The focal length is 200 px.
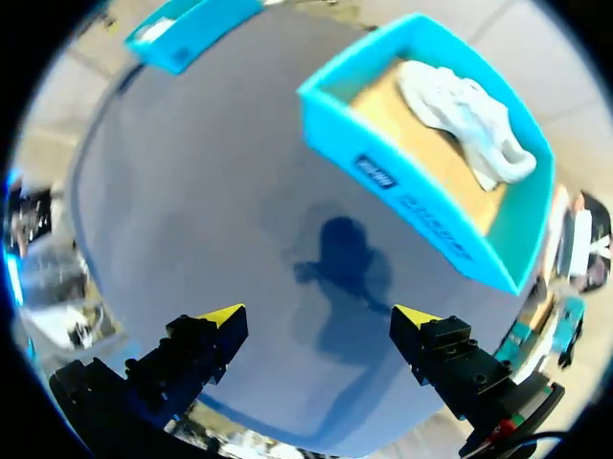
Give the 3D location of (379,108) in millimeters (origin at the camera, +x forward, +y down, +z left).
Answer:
(281, -214, -101)

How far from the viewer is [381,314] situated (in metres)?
0.31

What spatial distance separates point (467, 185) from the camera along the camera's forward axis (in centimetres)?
28.9

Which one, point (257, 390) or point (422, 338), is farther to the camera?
point (257, 390)

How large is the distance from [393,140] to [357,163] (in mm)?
114

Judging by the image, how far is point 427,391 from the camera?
1.065ft

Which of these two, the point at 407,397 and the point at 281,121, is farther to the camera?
the point at 407,397

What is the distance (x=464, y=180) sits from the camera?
0.29 meters

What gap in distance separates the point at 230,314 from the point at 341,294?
0.753 feet

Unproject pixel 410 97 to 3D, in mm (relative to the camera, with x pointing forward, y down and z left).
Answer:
(249, -228, -149)

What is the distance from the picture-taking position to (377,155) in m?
0.18

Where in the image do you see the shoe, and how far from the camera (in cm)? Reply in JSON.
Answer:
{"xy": [465, 104], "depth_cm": 18.9}

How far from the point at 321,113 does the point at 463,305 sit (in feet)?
1.34

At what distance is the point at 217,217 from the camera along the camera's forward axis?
296 millimetres

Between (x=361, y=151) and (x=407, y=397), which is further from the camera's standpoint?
(x=407, y=397)

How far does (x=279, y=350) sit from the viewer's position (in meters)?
0.31

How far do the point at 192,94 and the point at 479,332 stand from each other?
82.3 centimetres

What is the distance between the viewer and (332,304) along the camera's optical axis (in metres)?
0.31
